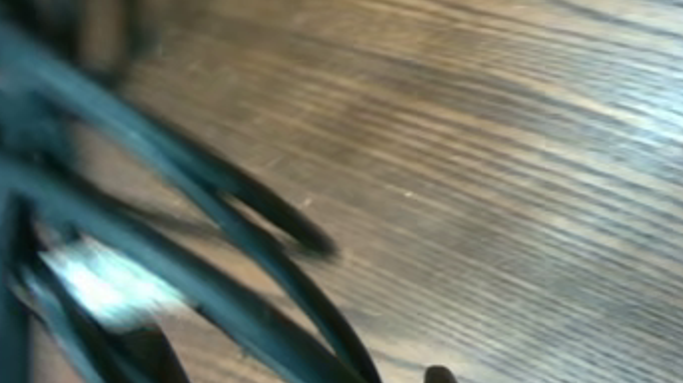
Between pixel <322, 96> and pixel <534, 288>, the one lying at greater depth is pixel <322, 96>.
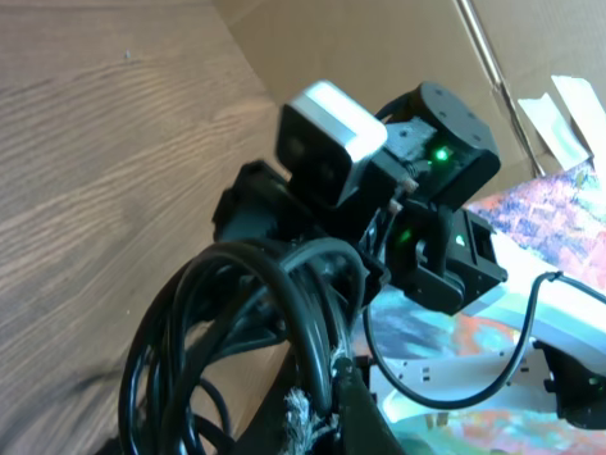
Between pixel <417, 376> and pixel <410, 132>, the one lying at greater depth is pixel <417, 376>.
